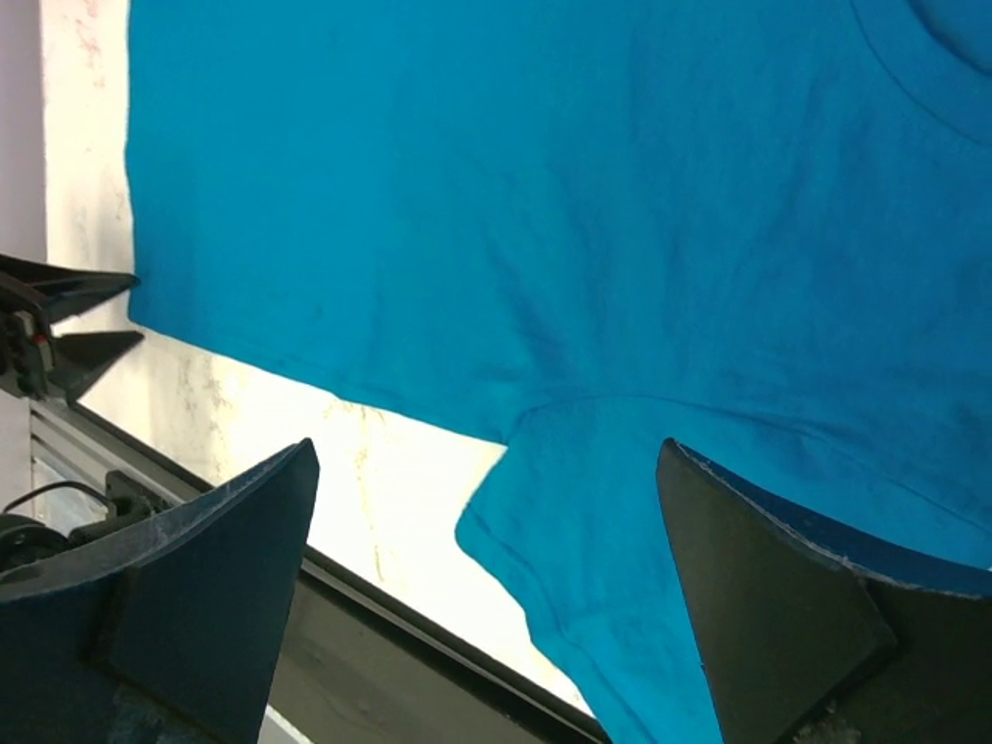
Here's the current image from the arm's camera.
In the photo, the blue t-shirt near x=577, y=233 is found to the right of the gripper.
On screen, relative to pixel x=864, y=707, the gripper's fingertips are higher.
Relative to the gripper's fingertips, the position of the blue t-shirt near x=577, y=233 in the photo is higher.
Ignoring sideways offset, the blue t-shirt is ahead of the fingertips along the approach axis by 14.3 centimeters.
